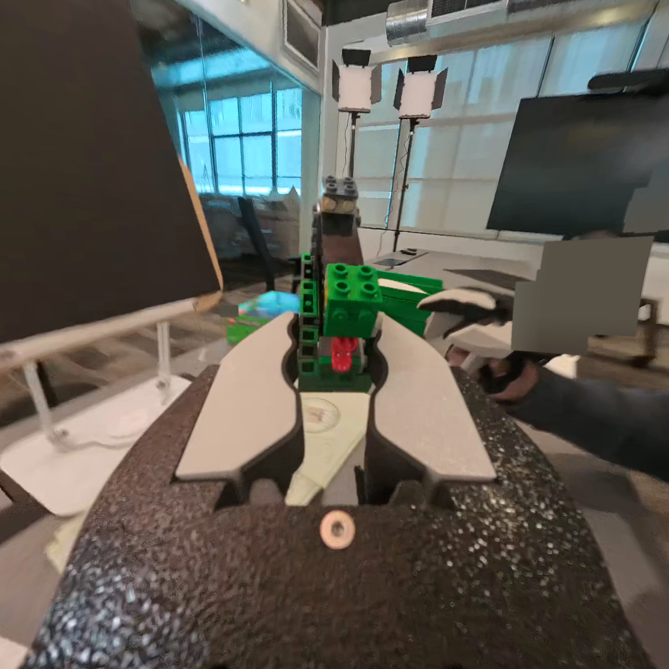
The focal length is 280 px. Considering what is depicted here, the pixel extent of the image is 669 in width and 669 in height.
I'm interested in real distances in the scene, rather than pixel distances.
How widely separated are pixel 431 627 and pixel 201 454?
0.05 m

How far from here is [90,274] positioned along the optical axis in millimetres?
303

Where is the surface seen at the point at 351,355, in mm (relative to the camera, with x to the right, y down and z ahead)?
(7, 8, 106)

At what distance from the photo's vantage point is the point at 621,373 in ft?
6.91

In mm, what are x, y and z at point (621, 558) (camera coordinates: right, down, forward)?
(292, 227, 285)

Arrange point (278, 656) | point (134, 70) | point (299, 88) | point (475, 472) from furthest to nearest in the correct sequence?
1. point (299, 88)
2. point (134, 70)
3. point (475, 472)
4. point (278, 656)

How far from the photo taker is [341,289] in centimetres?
8.5

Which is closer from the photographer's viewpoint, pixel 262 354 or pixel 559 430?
pixel 262 354

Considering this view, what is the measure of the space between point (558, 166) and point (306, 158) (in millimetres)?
3238

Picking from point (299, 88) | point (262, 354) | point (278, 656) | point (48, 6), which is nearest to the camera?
point (278, 656)

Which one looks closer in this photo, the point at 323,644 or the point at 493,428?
the point at 323,644

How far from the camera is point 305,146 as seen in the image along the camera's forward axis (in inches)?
163.65

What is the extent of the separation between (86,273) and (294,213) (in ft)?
14.64

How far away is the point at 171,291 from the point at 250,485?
385 millimetres

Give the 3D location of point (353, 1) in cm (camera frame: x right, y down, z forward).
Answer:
(21.7, -388.2, 327.3)

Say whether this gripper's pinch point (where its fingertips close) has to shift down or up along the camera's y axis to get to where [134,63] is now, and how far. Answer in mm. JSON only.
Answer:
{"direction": "up", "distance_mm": 334}

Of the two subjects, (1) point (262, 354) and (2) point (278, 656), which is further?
(1) point (262, 354)

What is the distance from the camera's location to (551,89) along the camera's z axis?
10.044ft

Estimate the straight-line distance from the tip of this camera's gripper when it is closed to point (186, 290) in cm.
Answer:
33.5

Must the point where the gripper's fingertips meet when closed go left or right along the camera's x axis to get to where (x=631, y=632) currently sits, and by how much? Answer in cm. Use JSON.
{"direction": "right", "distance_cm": 4.4}

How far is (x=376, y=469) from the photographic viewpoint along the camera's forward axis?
0.08 metres

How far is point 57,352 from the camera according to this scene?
273mm

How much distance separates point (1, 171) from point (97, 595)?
0.38 metres

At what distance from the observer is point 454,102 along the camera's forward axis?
136.71 inches

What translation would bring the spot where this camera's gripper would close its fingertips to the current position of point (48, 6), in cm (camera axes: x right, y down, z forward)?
(-29.2, -32.5, 14.2)

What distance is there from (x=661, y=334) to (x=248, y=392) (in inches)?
175.91

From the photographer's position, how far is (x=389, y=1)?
3129mm
